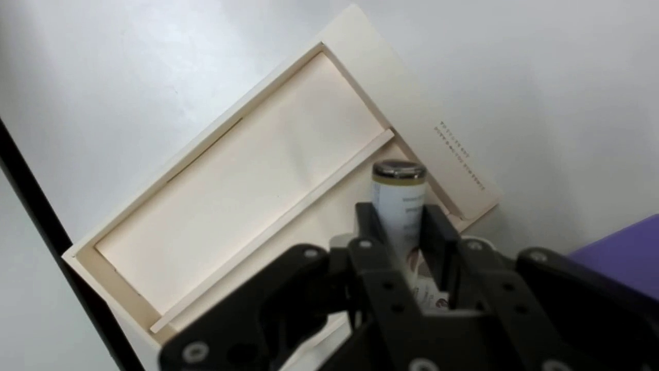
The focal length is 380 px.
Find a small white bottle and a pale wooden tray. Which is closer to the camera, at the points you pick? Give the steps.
Small white bottle: pixel (399, 194), depth ~ 15.8 cm
Pale wooden tray: pixel (241, 190), depth ~ 30.4 cm
Depths: 15.8 < 30.4
Closer: small white bottle
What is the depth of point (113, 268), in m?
0.305
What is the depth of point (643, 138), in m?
0.318
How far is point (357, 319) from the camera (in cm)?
11.2
